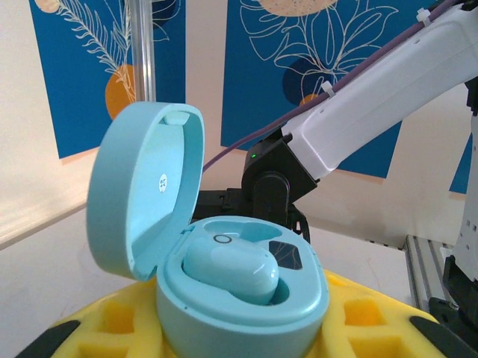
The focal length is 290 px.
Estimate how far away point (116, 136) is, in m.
0.082
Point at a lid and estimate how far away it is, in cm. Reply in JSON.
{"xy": [127, 184], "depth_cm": 7.9}
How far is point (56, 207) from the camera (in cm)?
65.2
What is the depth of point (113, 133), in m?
0.083
